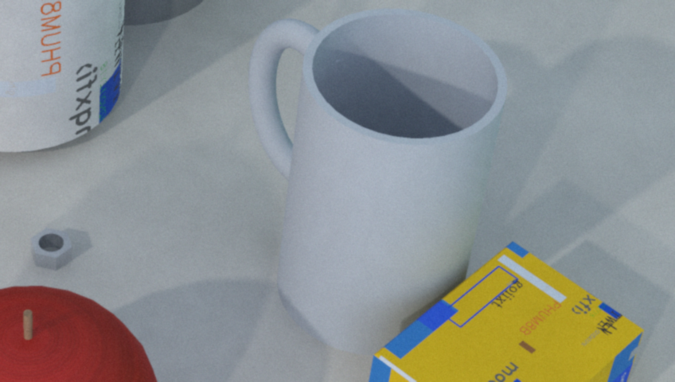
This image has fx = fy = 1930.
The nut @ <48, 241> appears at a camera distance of 0.674 m.
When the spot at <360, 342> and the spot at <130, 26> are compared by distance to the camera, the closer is the spot at <360, 342>.
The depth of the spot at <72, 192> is 0.697 m.
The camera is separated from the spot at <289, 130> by 0.732 m.
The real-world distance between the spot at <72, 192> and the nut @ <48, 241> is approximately 0.029 m.
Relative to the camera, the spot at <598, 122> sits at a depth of 0.754 m.
